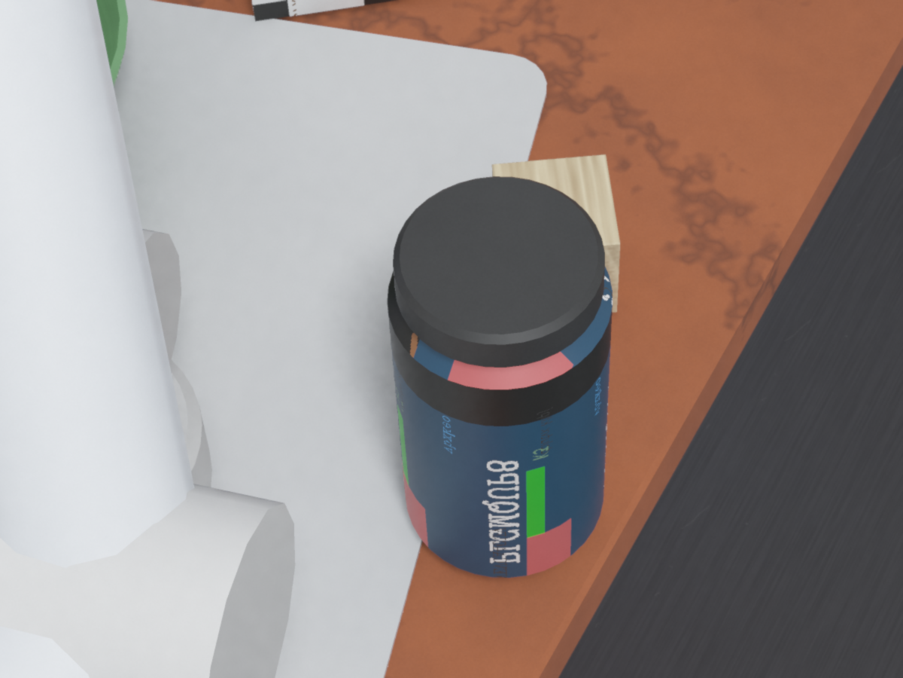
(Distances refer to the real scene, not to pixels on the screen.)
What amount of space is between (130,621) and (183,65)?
40.0 cm

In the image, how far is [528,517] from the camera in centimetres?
67.0

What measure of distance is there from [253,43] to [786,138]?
0.680ft

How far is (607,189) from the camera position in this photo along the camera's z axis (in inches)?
29.42

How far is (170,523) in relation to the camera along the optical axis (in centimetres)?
48.9

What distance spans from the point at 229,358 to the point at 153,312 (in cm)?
26.8

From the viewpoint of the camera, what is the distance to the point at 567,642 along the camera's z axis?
0.708 meters

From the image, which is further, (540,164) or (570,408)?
(540,164)

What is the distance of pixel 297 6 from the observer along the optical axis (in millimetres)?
849

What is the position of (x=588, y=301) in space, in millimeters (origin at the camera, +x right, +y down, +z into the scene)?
(38, -10, 607)

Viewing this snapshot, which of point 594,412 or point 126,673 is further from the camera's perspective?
point 594,412

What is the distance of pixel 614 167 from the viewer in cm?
80.7

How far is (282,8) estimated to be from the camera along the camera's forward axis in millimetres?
849

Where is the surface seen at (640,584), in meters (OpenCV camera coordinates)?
(0.139, 0.180, 1.611)

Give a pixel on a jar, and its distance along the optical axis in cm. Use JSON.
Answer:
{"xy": [501, 374], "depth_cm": 61.2}

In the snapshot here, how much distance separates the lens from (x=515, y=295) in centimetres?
60.7

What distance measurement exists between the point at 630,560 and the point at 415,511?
94.3 centimetres
